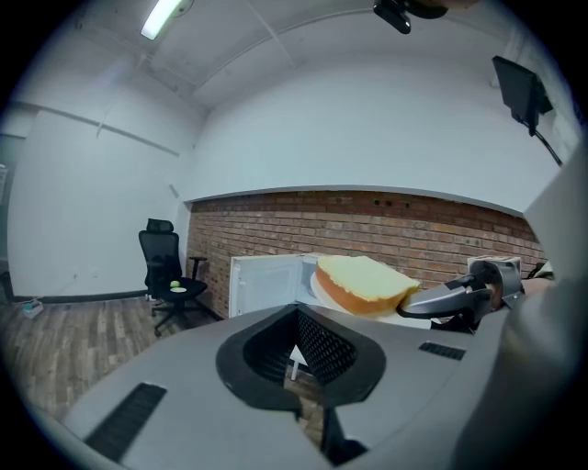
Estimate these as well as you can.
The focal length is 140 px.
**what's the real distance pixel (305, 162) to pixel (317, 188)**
20.3 cm

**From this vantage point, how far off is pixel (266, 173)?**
102.6 cm

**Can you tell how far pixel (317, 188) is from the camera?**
88.5 cm

